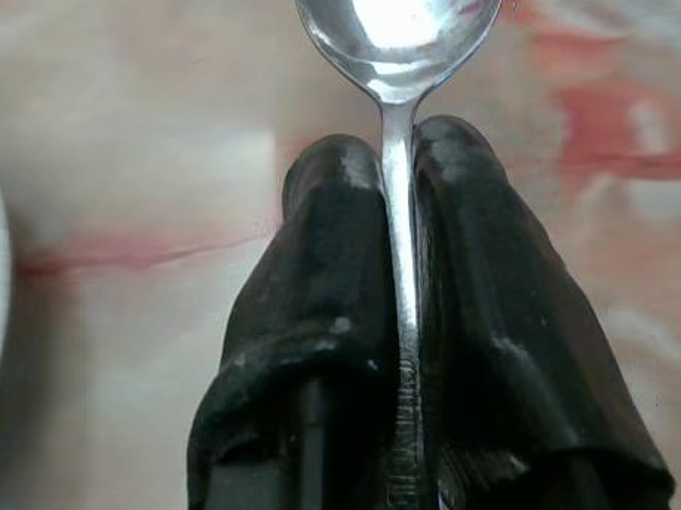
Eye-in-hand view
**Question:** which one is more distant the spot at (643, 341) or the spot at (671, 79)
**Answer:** Between the spot at (671, 79) and the spot at (643, 341), the one that lies farther from the camera is the spot at (671, 79).

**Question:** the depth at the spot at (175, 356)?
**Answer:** The depth of the spot at (175, 356) is 6.1 inches.

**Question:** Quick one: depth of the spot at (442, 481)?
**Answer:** Along the camera's viewing axis, the spot at (442, 481) is 2.8 inches out.

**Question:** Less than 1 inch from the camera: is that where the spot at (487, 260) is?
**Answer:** No

